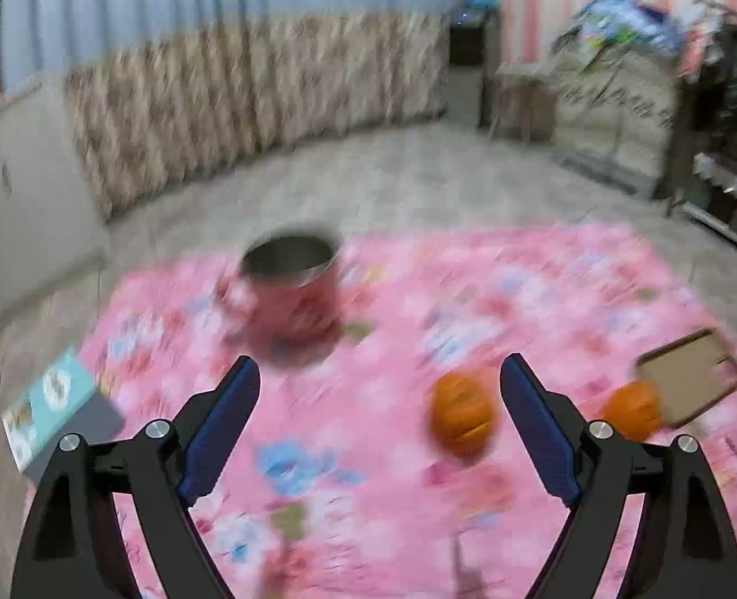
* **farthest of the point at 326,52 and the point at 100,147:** The point at 326,52
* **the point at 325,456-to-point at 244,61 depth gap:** 144cm
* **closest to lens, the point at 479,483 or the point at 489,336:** The point at 479,483
